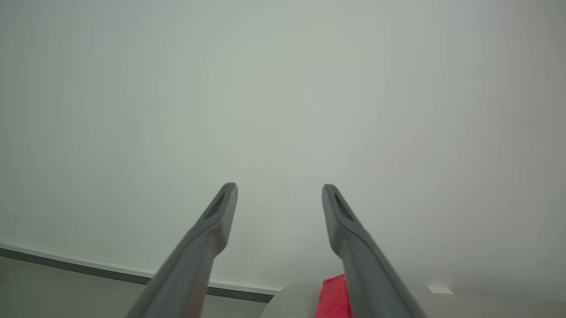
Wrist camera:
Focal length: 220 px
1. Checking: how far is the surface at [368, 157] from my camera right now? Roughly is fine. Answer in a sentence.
The estimated depth of the surface at [368, 157] from the camera is 565 millimetres.
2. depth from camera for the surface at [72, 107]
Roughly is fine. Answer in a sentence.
The distance from the camera to the surface at [72, 107] comes out to 575 millimetres.
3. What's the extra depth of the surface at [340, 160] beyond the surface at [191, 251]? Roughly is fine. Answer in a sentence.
The distance from the camera to the surface at [340, 160] exceeds that to the surface at [191, 251] by 504 millimetres.
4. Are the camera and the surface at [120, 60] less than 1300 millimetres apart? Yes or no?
Yes.
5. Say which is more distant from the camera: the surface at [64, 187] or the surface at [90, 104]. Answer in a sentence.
Between the surface at [64, 187] and the surface at [90, 104], the one lying at greater depth is the surface at [64, 187].
